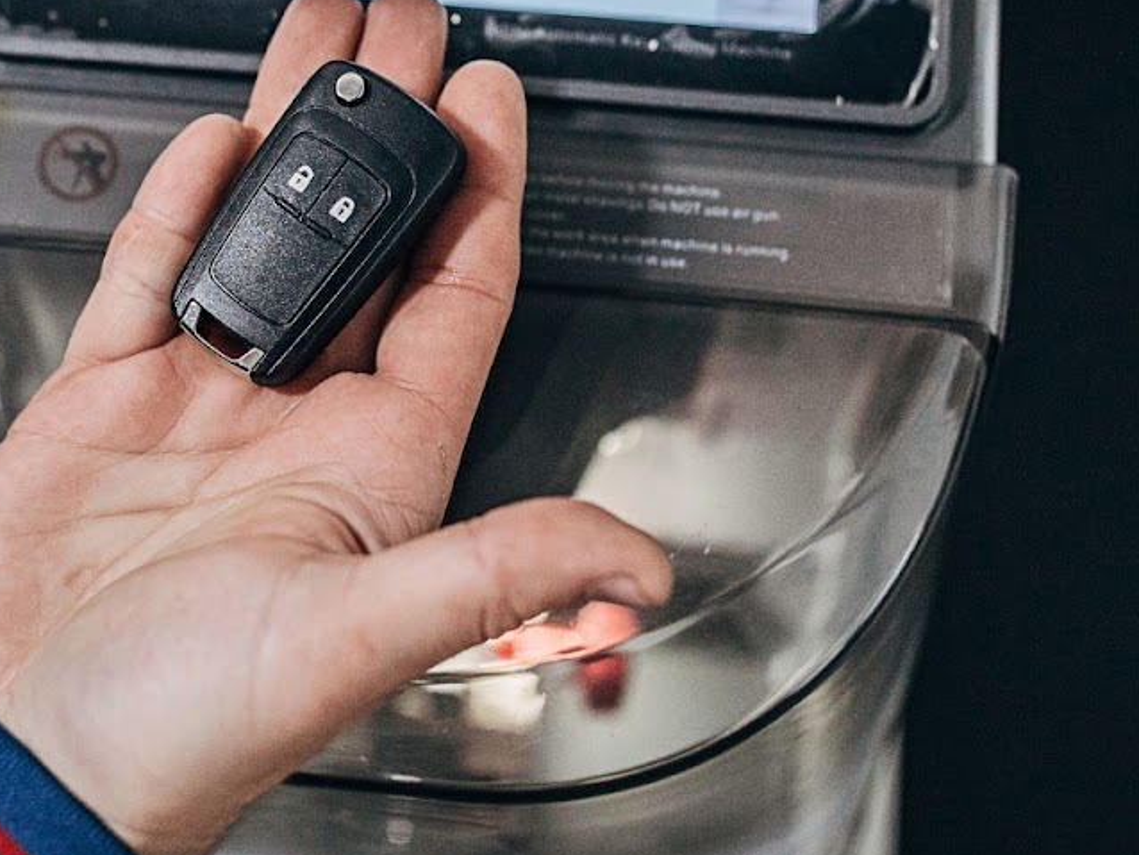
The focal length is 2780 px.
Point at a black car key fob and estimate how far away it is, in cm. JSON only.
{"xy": [318, 222], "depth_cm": 58.4}
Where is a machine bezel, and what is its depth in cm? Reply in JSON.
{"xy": [541, 45], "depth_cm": 63.6}
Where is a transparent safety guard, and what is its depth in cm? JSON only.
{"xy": [609, 427], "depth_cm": 61.5}
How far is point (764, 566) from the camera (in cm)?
60.4
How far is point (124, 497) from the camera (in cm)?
58.5
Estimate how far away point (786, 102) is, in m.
0.63
